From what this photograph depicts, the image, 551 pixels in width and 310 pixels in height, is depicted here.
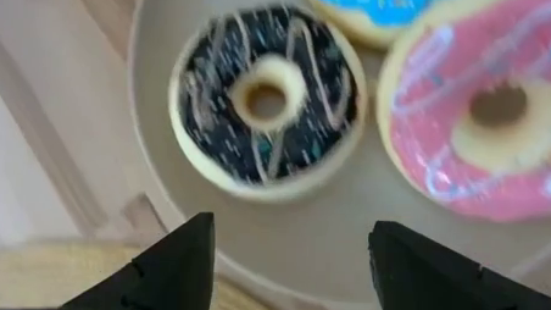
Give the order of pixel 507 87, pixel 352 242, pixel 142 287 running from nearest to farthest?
pixel 142 287 → pixel 507 87 → pixel 352 242

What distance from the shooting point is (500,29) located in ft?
0.415

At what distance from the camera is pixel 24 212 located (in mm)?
216

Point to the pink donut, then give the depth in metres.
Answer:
[512, 99], 0.135 metres

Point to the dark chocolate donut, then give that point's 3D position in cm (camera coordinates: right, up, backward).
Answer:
(266, 94), at (-0.4, 2.5, -16.4)

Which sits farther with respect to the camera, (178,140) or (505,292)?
(178,140)

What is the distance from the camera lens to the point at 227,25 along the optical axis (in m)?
0.163

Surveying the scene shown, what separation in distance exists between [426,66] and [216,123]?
0.266ft

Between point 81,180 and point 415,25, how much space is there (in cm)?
18.1

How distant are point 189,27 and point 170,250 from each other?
5.44 inches

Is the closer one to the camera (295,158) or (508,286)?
(508,286)

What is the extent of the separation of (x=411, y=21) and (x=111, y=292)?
0.451ft

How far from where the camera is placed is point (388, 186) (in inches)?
6.88

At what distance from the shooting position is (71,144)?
214 mm

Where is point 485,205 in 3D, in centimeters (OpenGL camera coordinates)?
(7.6, -1.8, -14.4)

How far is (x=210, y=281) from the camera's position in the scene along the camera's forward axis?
0.318 ft

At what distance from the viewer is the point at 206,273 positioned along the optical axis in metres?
0.091

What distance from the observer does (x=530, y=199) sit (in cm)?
13.7

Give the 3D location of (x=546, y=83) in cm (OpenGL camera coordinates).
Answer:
(8.5, 2.2, -12.6)
